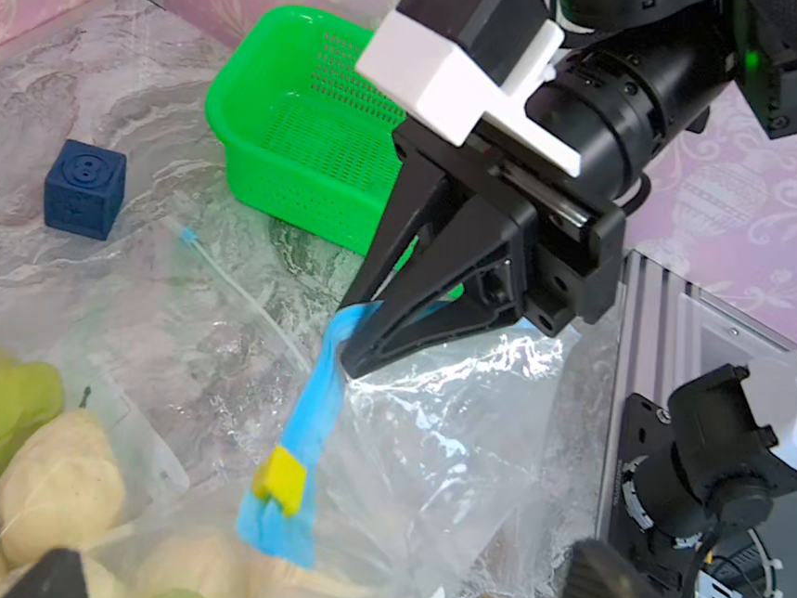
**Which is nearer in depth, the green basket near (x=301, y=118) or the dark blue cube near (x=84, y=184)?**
dark blue cube

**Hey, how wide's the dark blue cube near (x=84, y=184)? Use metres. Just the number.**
0.06

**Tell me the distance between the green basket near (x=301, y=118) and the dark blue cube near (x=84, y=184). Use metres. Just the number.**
0.29

